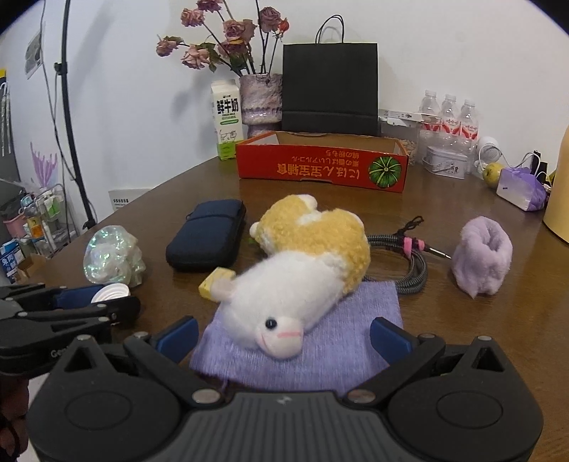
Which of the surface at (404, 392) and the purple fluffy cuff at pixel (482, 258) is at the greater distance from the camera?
the purple fluffy cuff at pixel (482, 258)
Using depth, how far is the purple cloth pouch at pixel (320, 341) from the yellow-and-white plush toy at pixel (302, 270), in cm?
4.9 centimeters
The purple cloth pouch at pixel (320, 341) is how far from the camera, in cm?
16.6 centimeters
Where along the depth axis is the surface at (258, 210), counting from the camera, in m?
0.381 meters
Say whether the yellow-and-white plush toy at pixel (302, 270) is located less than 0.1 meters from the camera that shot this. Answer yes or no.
no
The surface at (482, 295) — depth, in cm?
20.8 centimeters
